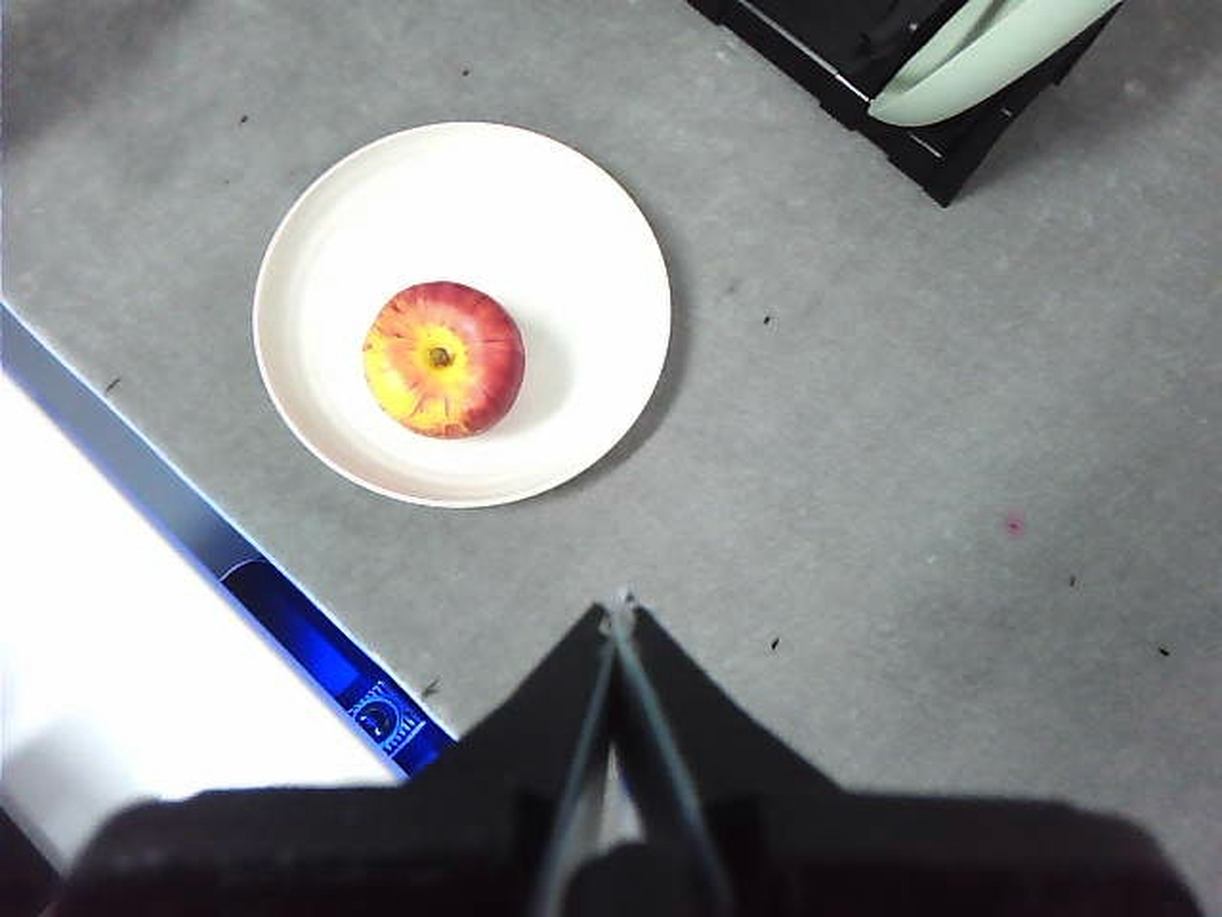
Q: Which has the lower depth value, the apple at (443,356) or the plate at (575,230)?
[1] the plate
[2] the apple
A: 2
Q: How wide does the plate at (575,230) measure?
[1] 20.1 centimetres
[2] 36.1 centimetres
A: 1
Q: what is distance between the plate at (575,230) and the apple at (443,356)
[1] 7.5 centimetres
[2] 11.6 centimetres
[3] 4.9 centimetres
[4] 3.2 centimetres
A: 2
